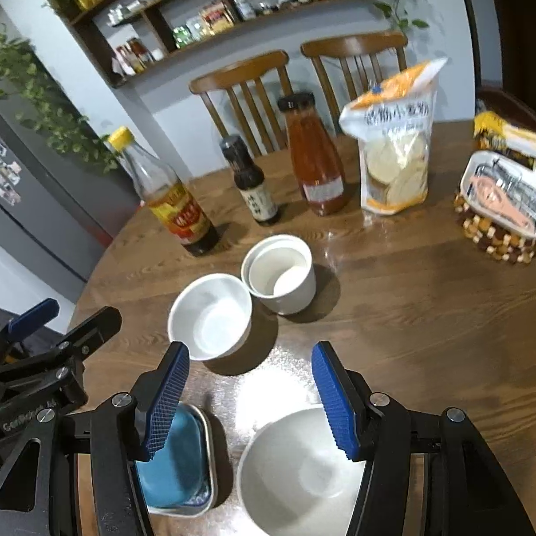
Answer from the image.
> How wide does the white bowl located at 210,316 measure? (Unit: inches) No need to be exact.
4 in
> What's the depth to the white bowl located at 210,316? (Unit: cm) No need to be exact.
38 cm
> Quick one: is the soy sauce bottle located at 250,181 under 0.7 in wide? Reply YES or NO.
NO
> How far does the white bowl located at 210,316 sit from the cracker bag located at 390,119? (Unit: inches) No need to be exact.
14 in
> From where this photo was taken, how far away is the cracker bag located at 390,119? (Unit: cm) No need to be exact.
26 cm
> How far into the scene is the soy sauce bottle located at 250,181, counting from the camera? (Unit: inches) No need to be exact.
15 in
